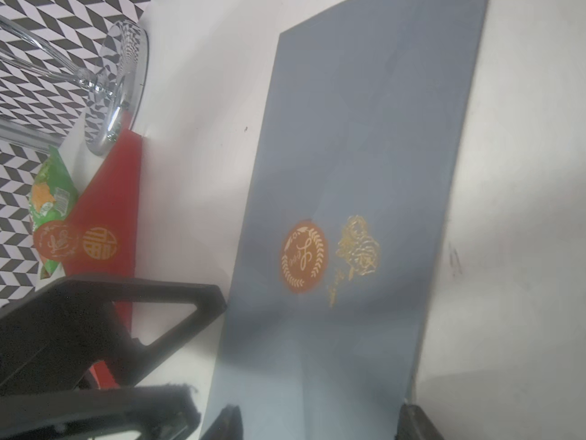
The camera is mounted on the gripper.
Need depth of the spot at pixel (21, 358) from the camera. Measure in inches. 4.8
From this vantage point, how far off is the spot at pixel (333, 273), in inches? 4.7
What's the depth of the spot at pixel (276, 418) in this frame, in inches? 4.9
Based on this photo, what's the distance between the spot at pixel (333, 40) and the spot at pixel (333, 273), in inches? 3.9
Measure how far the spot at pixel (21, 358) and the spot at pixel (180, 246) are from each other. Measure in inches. 4.1
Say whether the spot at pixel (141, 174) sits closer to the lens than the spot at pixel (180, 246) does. no
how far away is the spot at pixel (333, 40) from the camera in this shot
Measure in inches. 5.7
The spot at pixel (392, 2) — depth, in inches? 5.0
